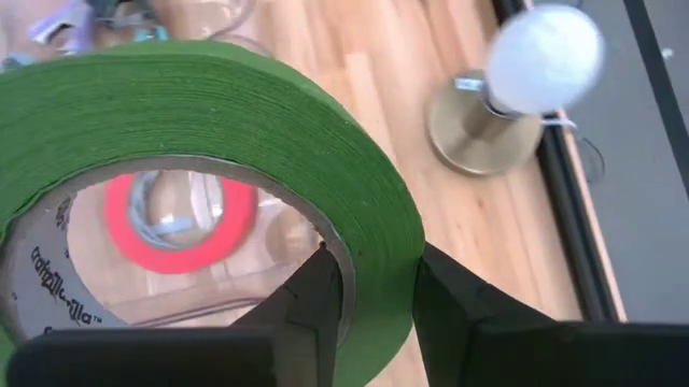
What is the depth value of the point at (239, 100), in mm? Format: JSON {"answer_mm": 65}
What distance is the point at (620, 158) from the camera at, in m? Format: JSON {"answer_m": 1.216}
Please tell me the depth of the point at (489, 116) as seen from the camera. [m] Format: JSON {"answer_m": 0.259}
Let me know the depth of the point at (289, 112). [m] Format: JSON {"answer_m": 0.068}
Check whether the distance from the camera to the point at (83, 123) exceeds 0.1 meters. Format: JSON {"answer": false}
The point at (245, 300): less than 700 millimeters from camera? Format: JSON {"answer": true}
